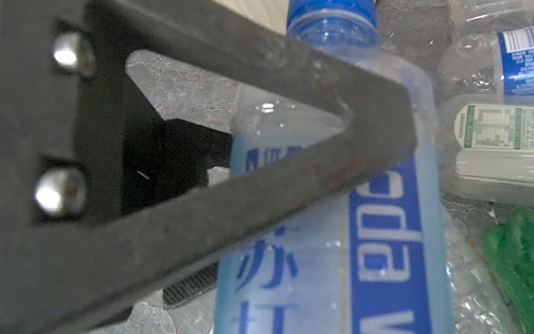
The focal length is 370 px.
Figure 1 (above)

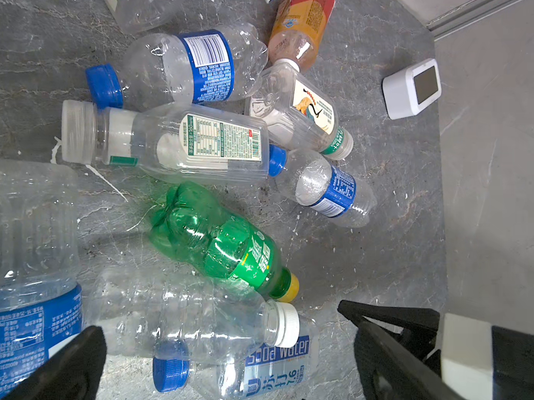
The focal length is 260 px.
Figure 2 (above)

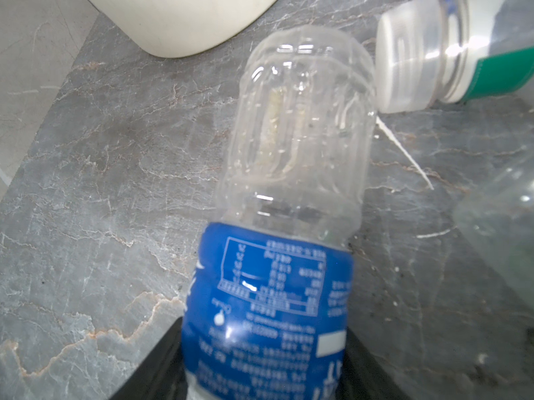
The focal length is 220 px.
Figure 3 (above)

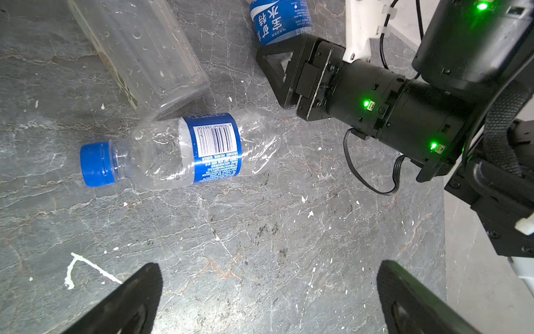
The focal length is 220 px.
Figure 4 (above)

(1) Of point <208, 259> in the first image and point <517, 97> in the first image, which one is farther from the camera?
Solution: Point <517, 97> in the first image
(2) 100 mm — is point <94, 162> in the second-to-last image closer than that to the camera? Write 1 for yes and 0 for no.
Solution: 0
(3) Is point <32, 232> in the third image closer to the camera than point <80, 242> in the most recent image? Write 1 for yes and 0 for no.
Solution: 0
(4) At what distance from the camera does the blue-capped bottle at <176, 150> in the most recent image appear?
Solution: 174 mm
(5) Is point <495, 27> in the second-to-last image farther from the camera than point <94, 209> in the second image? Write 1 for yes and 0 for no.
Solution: 0
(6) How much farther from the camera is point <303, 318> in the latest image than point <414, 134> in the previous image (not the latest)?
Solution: 194 mm
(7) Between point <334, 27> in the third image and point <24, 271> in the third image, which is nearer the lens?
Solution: Point <334, 27> in the third image
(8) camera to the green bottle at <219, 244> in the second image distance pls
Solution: 202 mm
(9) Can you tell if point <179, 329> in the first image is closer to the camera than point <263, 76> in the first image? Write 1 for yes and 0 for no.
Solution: 0
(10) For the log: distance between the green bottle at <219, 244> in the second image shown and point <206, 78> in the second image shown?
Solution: 127 mm
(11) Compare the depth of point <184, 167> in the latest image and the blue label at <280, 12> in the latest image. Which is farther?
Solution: The blue label at <280, 12> in the latest image
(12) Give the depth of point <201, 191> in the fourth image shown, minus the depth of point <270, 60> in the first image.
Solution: 164 mm
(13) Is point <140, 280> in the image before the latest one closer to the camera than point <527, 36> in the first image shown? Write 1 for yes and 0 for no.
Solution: 1
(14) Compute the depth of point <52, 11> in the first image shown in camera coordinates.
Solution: 63 mm
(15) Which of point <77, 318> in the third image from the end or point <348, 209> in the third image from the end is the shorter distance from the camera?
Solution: Point <77, 318> in the third image from the end
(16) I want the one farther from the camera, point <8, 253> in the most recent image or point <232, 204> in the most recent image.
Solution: Point <232, 204> in the most recent image
